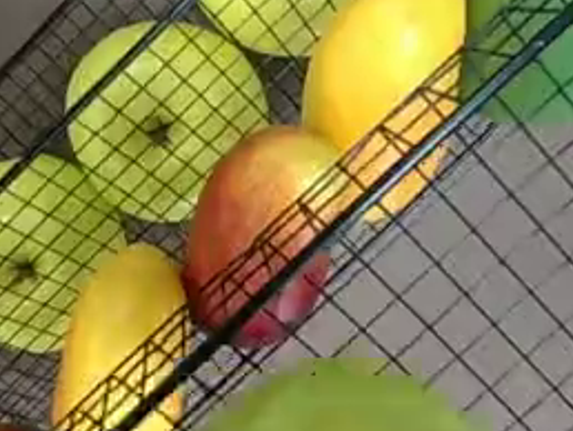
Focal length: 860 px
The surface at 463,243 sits 595 mm from the camera.
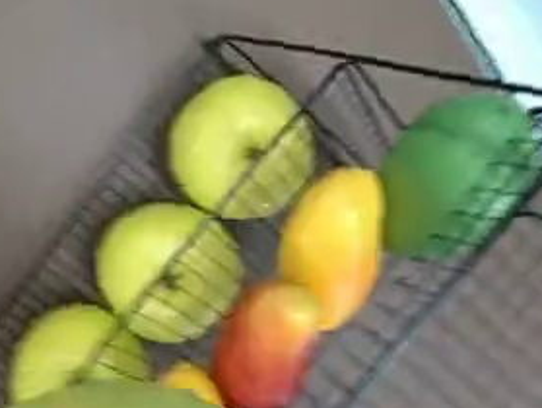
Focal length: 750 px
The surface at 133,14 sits 634 mm from the camera.
